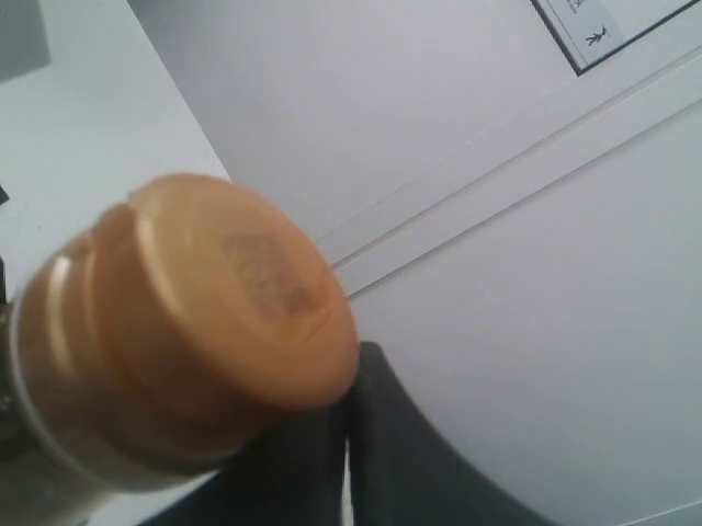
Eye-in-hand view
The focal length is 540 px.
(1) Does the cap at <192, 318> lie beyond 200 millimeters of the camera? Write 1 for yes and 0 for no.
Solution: 0
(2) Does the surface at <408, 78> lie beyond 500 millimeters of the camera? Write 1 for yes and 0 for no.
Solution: 1
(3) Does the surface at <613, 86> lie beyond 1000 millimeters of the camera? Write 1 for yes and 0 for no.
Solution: 0
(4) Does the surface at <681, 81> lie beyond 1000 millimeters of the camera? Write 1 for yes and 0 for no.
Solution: 0
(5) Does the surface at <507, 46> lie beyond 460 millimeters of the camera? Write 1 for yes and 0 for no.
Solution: 1
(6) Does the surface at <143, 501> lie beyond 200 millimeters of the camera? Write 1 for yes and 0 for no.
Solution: 1
